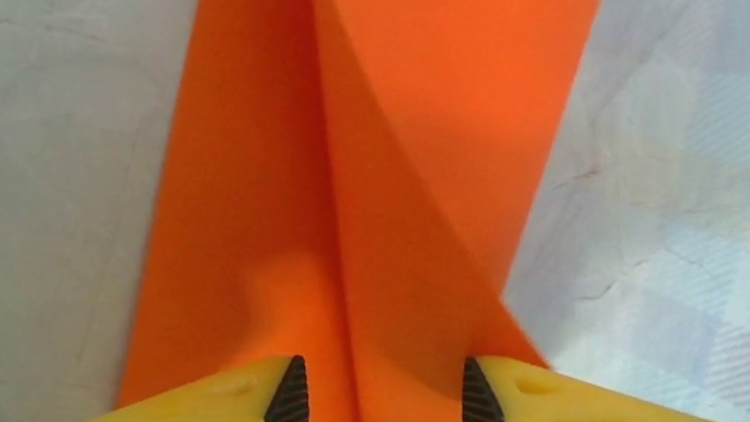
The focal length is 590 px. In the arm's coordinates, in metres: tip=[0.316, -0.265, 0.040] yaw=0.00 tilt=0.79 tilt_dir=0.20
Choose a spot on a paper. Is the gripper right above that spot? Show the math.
Paper: at (358, 177)
Spot straight below the gripper: (297, 328)
Error right in the image ≈ 0.012 m
Error up in the image ≈ 0.028 m
Image right, in the arm's axes = (cos(yaw), sin(yaw)) = (cos(0.00), sin(0.00)) = (1.000, 0.000)
Image up, in the arm's axes = (-sin(yaw), cos(yaw)) = (0.000, 1.000)
Move = error right · image right + error up · image up = 0.012 · (1.000, 0.000) + 0.028 · (0.000, 1.000) = (0.012, 0.028) m
New position = tip + move = (0.316, -0.265) + (0.012, 0.028) = (0.328, -0.237) m
Distance to move = √(0.012² + 0.028²) = 0.030 m
Lined up (within 0.02 m)? 0.030 ≥ 0.02, so no
